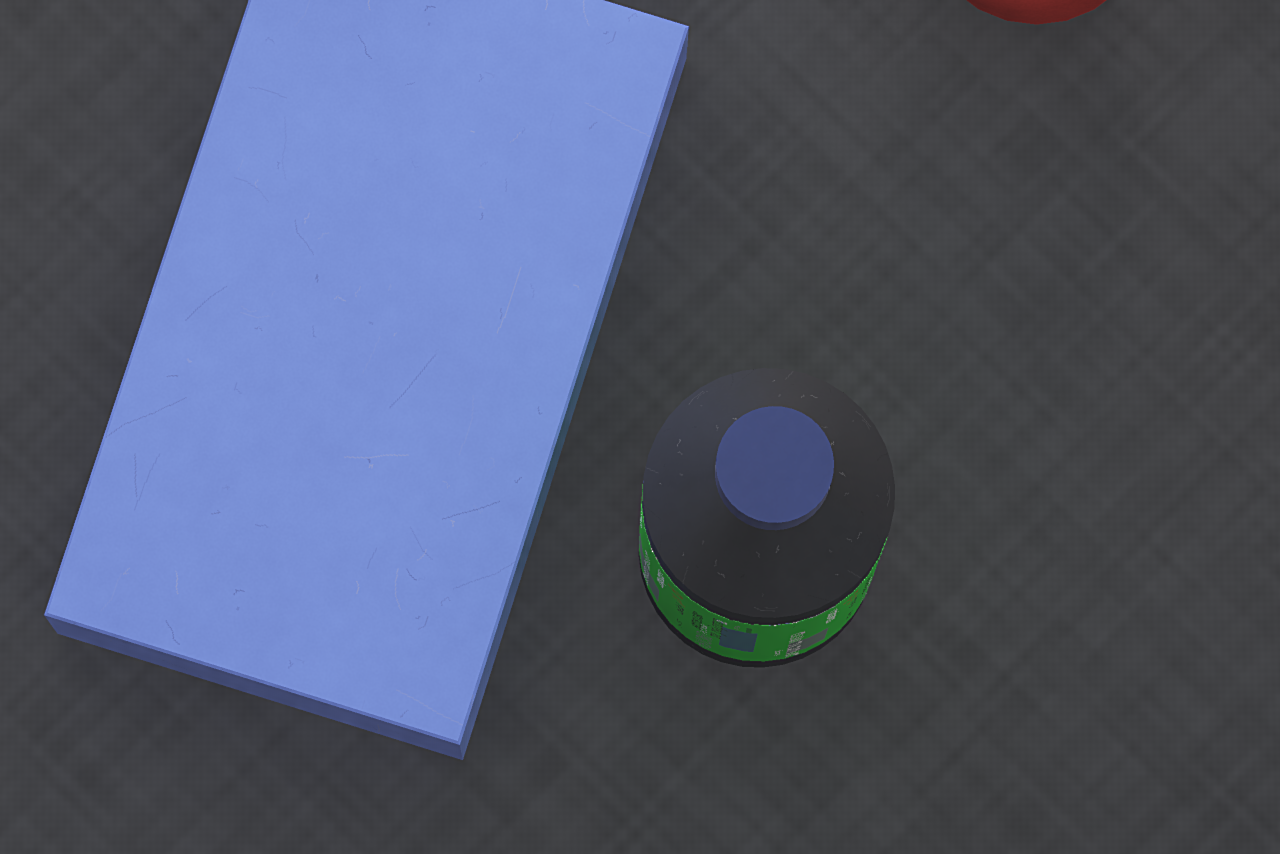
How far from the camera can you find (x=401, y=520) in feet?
5.013

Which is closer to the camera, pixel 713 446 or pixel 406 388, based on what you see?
pixel 713 446

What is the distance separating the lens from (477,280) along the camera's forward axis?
1.539 meters

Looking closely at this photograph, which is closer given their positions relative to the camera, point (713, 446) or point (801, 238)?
point (713, 446)

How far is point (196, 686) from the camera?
1.561m

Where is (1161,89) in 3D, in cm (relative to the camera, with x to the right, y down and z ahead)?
(14.9, -9.6, 159.2)

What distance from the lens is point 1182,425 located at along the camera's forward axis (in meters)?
1.576

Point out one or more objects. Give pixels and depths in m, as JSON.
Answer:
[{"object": "bottle", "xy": [763, 516], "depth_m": 1.416}]

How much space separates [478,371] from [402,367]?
21mm

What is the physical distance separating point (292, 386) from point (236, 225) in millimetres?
48

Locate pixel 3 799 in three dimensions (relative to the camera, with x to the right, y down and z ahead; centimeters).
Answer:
(-17.7, 10.4, 155.5)

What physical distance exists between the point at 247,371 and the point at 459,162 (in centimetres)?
8.3

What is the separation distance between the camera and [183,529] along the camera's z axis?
1527 mm

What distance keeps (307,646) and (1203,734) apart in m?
0.253

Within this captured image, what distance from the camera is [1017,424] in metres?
1.576

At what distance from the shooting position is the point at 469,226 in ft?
5.058

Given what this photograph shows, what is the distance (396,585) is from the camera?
1525 mm
